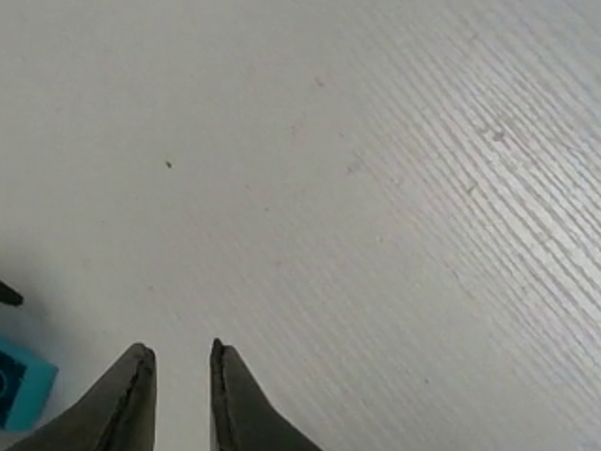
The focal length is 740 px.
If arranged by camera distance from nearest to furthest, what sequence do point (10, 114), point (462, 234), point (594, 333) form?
point (594, 333) → point (462, 234) → point (10, 114)

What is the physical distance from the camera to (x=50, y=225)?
34.6 cm

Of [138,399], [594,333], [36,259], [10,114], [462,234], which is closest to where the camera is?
[138,399]

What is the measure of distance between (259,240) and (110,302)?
7.6cm

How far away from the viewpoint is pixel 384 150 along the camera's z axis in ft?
0.999

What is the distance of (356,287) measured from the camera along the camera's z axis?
0.296 meters

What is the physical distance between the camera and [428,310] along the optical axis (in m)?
0.286

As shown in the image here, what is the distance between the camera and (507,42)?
0.980 ft

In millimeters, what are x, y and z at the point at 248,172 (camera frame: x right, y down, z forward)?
(-23, -22, 321)

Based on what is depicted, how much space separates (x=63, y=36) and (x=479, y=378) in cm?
25.5

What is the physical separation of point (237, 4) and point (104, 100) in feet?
0.251

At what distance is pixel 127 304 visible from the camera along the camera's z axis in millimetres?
325

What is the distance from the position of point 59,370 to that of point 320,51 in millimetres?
184

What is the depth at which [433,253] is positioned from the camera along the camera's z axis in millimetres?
290

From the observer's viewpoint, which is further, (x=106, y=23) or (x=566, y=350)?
(x=106, y=23)

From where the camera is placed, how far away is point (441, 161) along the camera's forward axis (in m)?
0.296

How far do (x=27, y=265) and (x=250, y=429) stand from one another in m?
0.279

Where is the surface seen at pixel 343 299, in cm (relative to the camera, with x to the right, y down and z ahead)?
(1.6, 3.0, 29.7)

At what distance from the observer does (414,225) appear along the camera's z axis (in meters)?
0.294

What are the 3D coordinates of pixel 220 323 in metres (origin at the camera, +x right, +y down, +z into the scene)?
(-0.034, 0.042, 0.310)

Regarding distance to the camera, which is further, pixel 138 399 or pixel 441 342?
pixel 441 342

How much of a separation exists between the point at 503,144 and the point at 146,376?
20.1 centimetres

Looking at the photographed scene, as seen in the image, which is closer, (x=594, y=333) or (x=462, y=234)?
(x=594, y=333)
